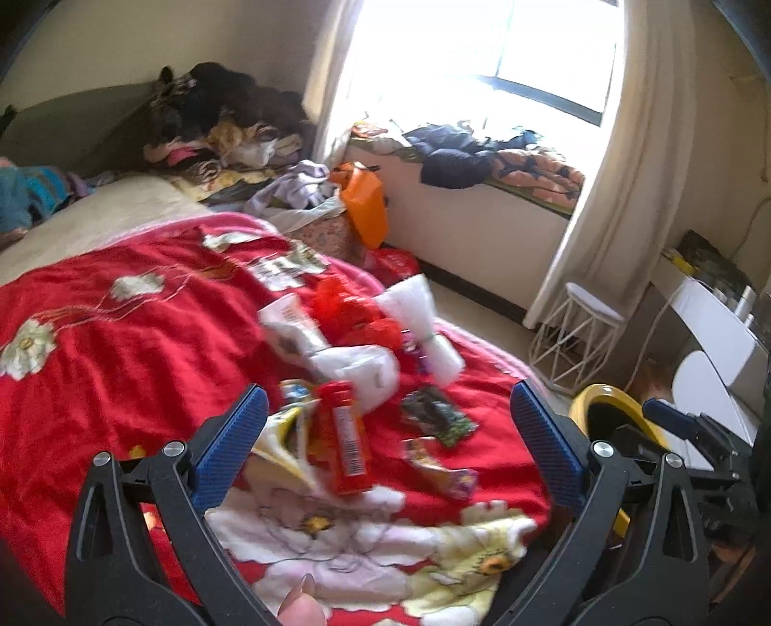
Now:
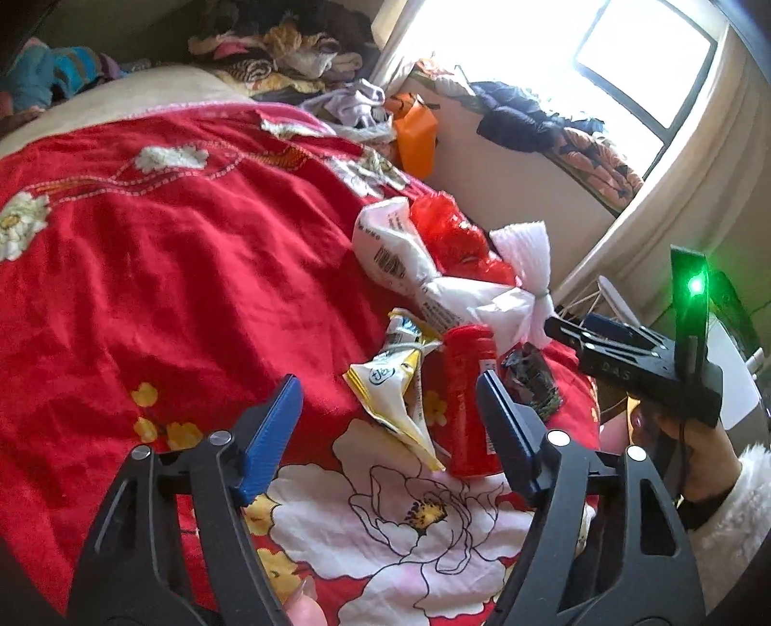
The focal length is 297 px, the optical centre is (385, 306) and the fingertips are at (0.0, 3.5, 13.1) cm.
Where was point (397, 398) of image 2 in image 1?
[275, 443]
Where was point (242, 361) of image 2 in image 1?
[186, 426]
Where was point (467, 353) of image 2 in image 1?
[329, 404]
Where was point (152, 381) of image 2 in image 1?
[141, 444]
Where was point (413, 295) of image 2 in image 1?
[306, 366]
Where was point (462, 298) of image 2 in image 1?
[332, 363]
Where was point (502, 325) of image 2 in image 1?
[361, 377]
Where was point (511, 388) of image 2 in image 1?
[410, 424]
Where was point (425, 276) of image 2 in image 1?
[311, 350]
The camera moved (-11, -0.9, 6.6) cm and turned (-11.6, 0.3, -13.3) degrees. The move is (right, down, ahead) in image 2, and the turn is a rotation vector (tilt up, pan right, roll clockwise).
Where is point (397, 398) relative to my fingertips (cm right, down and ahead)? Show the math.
Same point in image 1: (275, 443)
Lens distortion: too large to triangulate
Depth by eye ≈ 14.3 cm
Right of the camera ≈ 0.6 cm
Down from the camera ≈ 4.6 cm
Offset = (right, down, depth) - fingertips = (0.6, 4.6, 14.3) - (0.0, 3.5, 13.1) = (0.6, 1.1, 1.2) cm
Between the fingers? maybe
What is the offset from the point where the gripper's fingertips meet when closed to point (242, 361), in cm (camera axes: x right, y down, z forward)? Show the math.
Same point in image 1: (186, 426)
Lens distortion: too large to triangulate
Depth by eye ≈ 14.7 cm
Right of the camera ≈ -7.8 cm
Down from the camera ≈ 3.0 cm
Offset = (right, down, depth) - fingertips = (-7.8, 3.0, 14.7) - (0.0, 3.5, 13.1) = (-7.8, -0.5, 1.6) cm
Between the fingers? no
